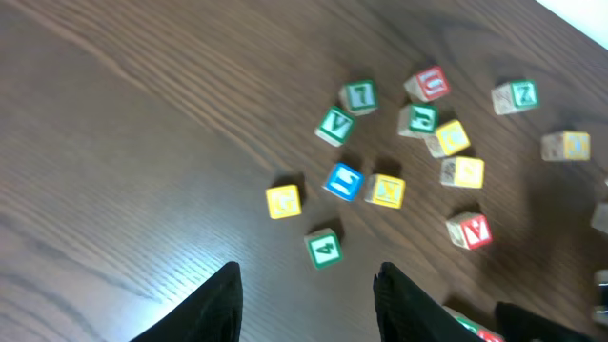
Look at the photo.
Q1. In this picture, how far from the camera is pixel [354, 182], in mm? A rough figure will do.
A1. About 317 millimetres.

Q2. What's the range from the camera to pixel [564, 284], in mm? A rough figure will do.
A2. The camera is 361 millimetres from pixel [564, 284].

Q3. What distance is pixel [349, 255] from the camera at, in mm? A rough figure will do.
A3. 344 millimetres, roughly.

